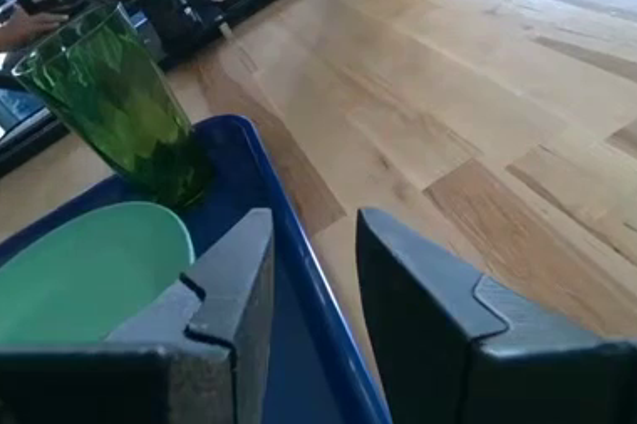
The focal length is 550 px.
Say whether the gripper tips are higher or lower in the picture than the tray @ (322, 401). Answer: Higher
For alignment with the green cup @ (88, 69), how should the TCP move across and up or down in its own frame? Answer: Left 13.8 centimeters, down 3.4 centimeters
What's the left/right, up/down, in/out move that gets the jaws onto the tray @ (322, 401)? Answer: Right 1.6 centimeters, down 15.2 centimeters, forward 10.1 centimeters
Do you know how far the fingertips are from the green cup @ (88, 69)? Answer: 31.6 centimeters
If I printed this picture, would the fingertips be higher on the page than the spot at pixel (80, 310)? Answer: Yes
